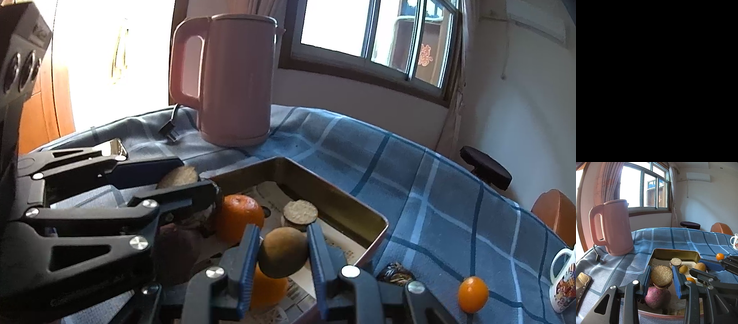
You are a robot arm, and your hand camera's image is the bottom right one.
i need the depth for the purple fruit seen at 657,297
(in cm) Digits only.
=> 9.9
How do the small orange fruit seen at 720,256 and the small green-brown fruit seen at 683,269 compare, which is closer to the camera?
=> small green-brown fruit
Could you tell me how far apart the small orange fruit seen at 720,256 and the gold metal tray seen at 672,252 really are, in cm? Digits only.
=> 20.4
Ranking the pink kettle seen at 613,228 and the spot at pixel 677,195 by distance from the camera, which comes out farther?
=> spot at pixel 677,195
Depth to the spot at pixel 651,199, please. (in cm) Digits only.
=> 158.1
What depth does the camera see the gold metal tray seen at 672,252 at, in cm? Digits only.
=> 24.8
Work out how far the round brown sesame-topped cake seen at 661,277 is from the camera's viewpoint. (in cm) Digits only.
=> 10.1
From where this photo was taken, how far away is the spot at pixel 710,196, in cm? Digits only.
=> 163.2
